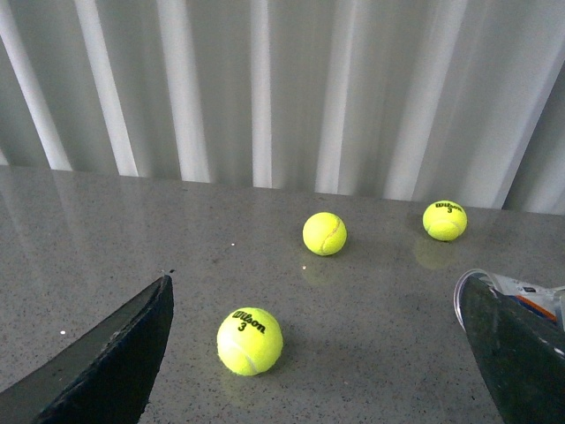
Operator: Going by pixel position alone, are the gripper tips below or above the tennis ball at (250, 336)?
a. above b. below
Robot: a
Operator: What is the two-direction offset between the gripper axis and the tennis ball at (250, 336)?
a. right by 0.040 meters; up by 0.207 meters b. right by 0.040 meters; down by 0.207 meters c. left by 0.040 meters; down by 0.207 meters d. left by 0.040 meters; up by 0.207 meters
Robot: c
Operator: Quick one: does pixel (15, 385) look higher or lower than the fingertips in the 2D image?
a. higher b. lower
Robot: b
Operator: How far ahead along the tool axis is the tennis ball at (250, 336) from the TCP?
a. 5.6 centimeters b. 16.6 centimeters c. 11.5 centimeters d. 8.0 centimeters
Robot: b
